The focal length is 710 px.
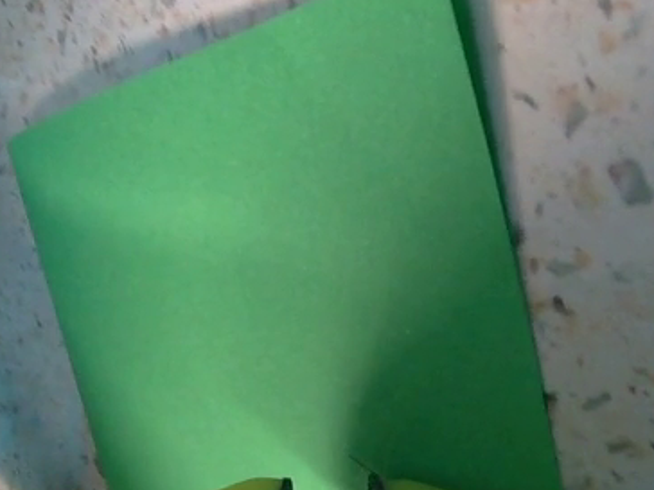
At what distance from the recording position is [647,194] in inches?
2.57

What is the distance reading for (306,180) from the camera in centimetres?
9.1

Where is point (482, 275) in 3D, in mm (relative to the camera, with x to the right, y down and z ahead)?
(17, 3, 78)

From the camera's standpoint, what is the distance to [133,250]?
121 mm

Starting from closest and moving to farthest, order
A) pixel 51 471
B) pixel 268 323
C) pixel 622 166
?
pixel 622 166 → pixel 268 323 → pixel 51 471

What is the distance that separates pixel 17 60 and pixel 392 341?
9.8 cm

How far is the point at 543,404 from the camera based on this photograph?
0.076 metres

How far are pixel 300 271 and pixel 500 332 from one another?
1.16 inches

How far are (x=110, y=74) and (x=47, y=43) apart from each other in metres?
0.020

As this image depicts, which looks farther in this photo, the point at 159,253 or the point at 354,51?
the point at 159,253

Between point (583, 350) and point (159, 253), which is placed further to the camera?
point (159, 253)

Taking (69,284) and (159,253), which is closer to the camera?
(159,253)

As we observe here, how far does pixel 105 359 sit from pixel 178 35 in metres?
0.066

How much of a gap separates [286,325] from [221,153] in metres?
0.026

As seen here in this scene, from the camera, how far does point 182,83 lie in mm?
104

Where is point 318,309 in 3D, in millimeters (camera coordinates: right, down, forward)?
(-1, 9, 95)

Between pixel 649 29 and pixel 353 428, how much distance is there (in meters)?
0.060

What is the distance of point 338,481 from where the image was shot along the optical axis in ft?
0.327

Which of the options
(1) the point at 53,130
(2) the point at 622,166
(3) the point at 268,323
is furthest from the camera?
(1) the point at 53,130

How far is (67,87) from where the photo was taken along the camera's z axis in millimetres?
127

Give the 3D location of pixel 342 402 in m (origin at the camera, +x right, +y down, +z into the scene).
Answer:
(0.002, 0.021, 0.095)

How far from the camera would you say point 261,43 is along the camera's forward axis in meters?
0.092

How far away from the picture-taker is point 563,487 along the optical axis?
0.077m
